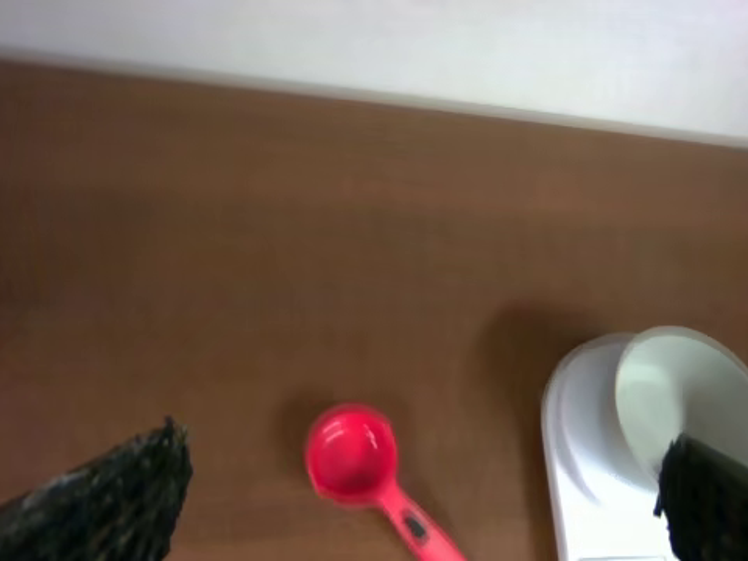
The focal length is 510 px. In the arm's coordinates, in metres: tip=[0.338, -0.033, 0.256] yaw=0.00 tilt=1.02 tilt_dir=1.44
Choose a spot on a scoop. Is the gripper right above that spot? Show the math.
Scoop: at (351, 451)
Going straight down, the gripper lands at: (343, 551)
Gap right in the image ≈ 0.000 m
Gap up in the image ≈ 0.062 m
Image right, in the arm's axes = (cos(yaw), sin(yaw)) = (cos(0.00), sin(0.00)) = (1.000, 0.000)
Image up, in the arm's axes = (-sin(yaw), cos(yaw)) = (0.000, 1.000)
Move = gap right × image right + gap up × image up = 0.000 × (1.000, 0.000) + 0.062 × (0.000, 1.000) = (0.000, 0.062) m
Goal = tip + move = (0.338, -0.033) + (0.000, 0.062) = (0.338, 0.029) m
Distance to move = √(0.000² + 0.062²) = 0.062 m
Lined up (within 0.02 m)? 0.062 ≥ 0.02, so no
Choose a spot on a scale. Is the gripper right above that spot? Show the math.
Scale: at (605, 493)
Going straight down, the gripper lands at: (343, 551)
Gap right in the image ≈ 0.172 m
Gap up in the image ≈ 0.036 m
Image right, in the arm's axes = (cos(yaw), sin(yaw)) = (cos(0.00), sin(0.00)) = (1.000, 0.000)
Image up, in the arm's axes = (-sin(yaw), cos(yaw)) = (0.000, 1.000)
Move = gap right × image right + gap up × image up = 0.172 × (1.000, 0.000) + 0.036 × (0.000, 1.000) = (0.172, 0.036) m
Goal = tip + move = (0.338, -0.033) + (0.172, 0.036) = (0.510, 0.003) m
Distance to move = √(0.172² + 0.036²) = 0.176 m
Lined up (within 0.02 m)? 0.176 ≥ 0.02, so no
